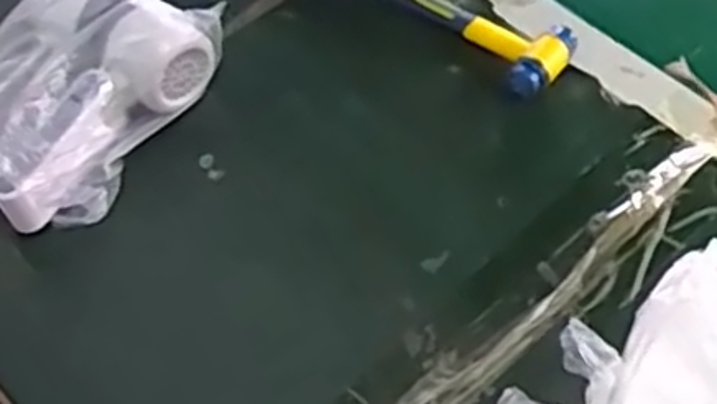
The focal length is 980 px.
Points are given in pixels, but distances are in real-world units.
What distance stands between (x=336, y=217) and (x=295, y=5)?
0.187 m

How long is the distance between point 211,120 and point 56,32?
110 mm

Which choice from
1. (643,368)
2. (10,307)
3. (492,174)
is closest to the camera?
(643,368)

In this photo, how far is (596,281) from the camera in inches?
21.77

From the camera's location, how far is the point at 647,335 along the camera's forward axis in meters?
0.471

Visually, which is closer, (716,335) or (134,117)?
(716,335)

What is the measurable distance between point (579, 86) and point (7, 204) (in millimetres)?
365

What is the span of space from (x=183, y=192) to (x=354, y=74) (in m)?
0.141

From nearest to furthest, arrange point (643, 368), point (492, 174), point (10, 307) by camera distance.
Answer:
1. point (643, 368)
2. point (10, 307)
3. point (492, 174)

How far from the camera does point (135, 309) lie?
0.559 meters

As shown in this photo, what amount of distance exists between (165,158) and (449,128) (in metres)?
0.182

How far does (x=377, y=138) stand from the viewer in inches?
24.79

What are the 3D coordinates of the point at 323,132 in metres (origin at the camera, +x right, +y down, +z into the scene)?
(-0.023, -0.045, 0.635)

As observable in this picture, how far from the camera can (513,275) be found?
1.863ft

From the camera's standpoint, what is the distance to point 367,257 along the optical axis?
581 millimetres

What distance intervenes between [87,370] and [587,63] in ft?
1.217

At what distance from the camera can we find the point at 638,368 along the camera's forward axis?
0.459 metres

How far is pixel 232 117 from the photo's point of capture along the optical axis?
64.2 centimetres

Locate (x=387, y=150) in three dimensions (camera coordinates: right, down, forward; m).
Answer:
(0.019, -0.033, 0.623)

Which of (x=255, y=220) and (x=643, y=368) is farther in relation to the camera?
(x=255, y=220)

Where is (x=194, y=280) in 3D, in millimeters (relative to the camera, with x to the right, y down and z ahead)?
(-96, 46, 574)

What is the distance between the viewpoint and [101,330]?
547 millimetres

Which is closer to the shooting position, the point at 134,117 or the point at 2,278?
the point at 2,278
